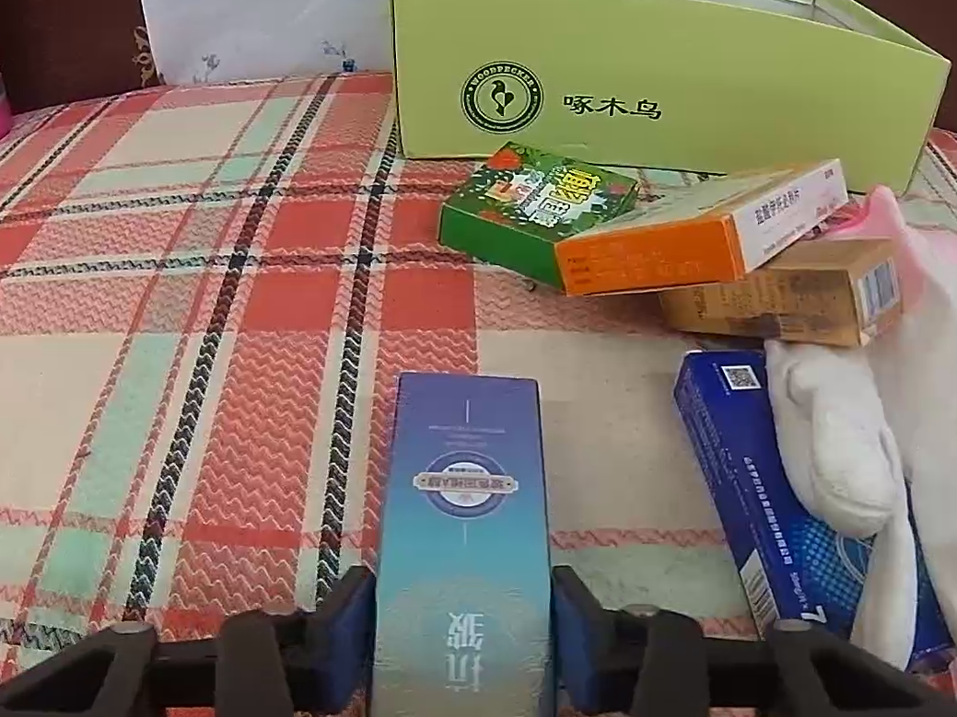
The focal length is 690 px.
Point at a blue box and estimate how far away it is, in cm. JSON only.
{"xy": [462, 646], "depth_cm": 12.4}
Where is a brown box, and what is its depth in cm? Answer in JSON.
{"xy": [836, 293], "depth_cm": 16.7}
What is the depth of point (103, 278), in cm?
24.9
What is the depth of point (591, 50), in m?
0.262
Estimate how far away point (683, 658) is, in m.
0.085
